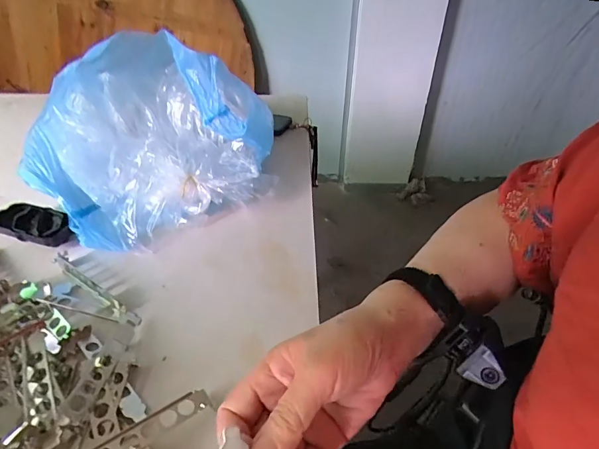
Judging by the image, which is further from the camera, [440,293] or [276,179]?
[276,179]

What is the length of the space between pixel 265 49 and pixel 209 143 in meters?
1.234

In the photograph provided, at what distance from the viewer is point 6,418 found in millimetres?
274

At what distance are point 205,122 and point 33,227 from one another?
264 mm

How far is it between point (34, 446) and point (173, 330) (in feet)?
0.470

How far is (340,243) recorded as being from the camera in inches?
62.27

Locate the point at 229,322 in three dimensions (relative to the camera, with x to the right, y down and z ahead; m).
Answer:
(-0.077, 0.108, 0.420)

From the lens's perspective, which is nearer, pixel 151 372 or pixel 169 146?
pixel 151 372

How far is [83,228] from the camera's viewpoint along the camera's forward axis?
1.489ft

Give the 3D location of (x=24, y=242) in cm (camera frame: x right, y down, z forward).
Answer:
(-34.6, 2.2, 48.3)

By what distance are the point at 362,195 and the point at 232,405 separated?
1463mm

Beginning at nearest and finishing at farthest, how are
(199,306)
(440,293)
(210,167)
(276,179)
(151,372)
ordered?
(440,293) → (151,372) → (199,306) → (210,167) → (276,179)

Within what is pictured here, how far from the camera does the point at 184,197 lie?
0.521 m

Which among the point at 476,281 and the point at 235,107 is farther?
the point at 235,107

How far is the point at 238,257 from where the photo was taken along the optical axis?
48.2 centimetres

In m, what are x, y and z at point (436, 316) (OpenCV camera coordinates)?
(0.109, 0.073, 0.305)

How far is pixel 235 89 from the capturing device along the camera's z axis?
1.934 ft

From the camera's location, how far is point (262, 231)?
0.520m

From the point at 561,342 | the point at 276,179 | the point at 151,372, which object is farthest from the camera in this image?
the point at 276,179

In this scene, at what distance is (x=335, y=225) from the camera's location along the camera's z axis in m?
1.599

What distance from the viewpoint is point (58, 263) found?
45.4 cm

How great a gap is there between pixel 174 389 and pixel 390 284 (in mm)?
221

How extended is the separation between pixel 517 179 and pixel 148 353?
15.52 inches
